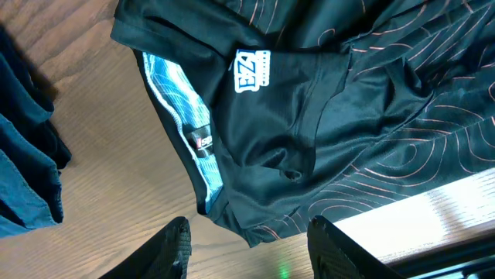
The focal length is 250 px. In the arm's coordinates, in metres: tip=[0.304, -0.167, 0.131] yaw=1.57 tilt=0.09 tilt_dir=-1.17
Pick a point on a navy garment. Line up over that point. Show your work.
Navy garment: at (35, 153)
Going straight down, the gripper lands at: (261, 113)
Gap right in the image ≈ -0.198 m
Gap up in the image ≈ -0.042 m
Image right, in the arm's axes = (cos(yaw), sin(yaw)) = (cos(1.57), sin(1.57)) = (0.001, 1.000)
Image up, in the arm's axes = (-sin(yaw), cos(yaw)) = (-1.000, 0.001)
Move = gap right × image right + gap up × image up = -0.198 × (0.001, 1.000) + (-0.042) × (-1.000, 0.001) = (0.042, -0.198) m
Target = tip + move = (0.304, -0.167) + (0.042, -0.198) = (0.346, -0.365) m
Length of the move = √(0.042² + (-0.198)²) = 0.202 m
Lined up before the move (within 0.02 m)? 0.202 ≥ 0.02, so no
